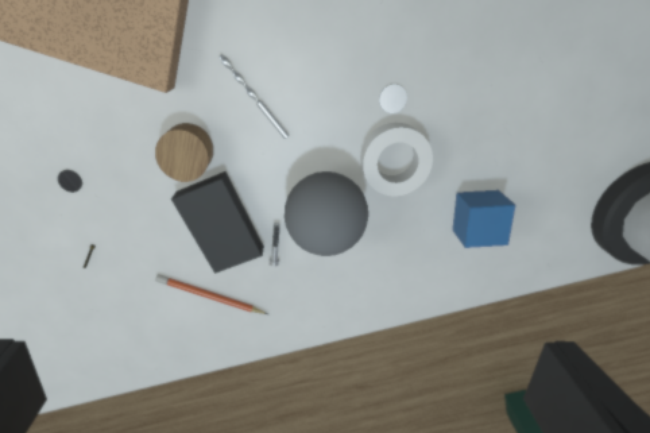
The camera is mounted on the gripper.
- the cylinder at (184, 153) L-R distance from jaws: left by 82 millimetres
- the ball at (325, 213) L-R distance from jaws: right by 21 millimetres
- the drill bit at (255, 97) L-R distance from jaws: left by 29 millimetres
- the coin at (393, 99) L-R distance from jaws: right by 75 millimetres
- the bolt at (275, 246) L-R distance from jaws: left by 18 millimetres
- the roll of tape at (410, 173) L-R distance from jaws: right by 91 millimetres
